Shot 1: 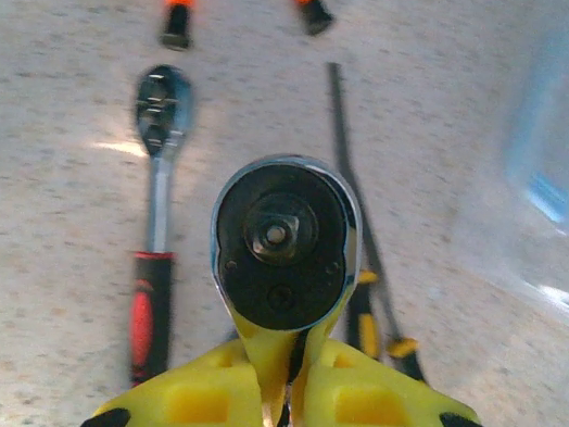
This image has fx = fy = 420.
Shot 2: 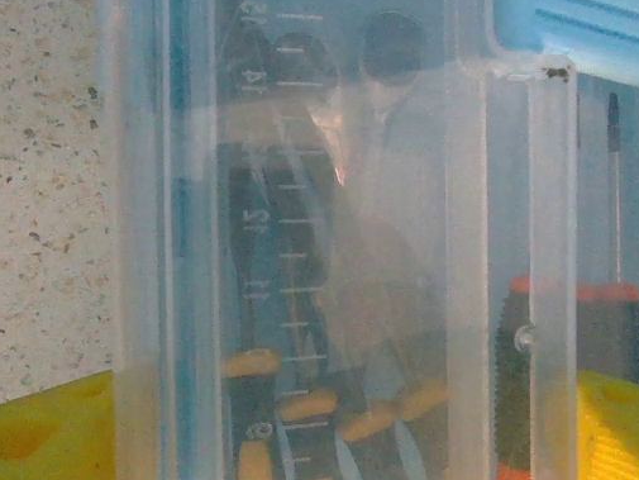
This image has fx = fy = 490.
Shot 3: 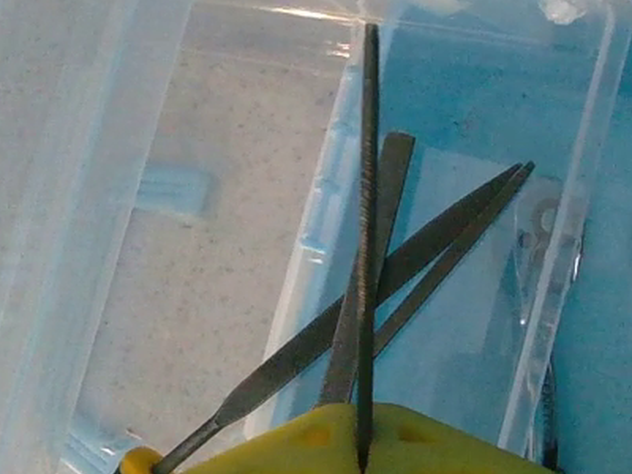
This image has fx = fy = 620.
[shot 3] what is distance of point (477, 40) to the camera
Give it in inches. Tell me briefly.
Maybe 5.7 inches.
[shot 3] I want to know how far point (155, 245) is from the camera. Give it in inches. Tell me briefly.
About 10.3 inches from the camera.
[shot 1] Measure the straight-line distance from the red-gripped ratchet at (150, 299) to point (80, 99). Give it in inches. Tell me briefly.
The distance is about 3.8 inches.
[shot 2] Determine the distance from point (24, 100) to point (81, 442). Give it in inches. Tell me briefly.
It comes to 6.0 inches.
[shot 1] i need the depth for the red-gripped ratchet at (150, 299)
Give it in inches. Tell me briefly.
Maybe 7.1 inches.
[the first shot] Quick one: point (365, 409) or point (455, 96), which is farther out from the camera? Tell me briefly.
I think point (455, 96).
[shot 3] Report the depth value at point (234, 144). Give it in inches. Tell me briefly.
9.9 inches.
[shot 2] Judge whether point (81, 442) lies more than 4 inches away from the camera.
No.
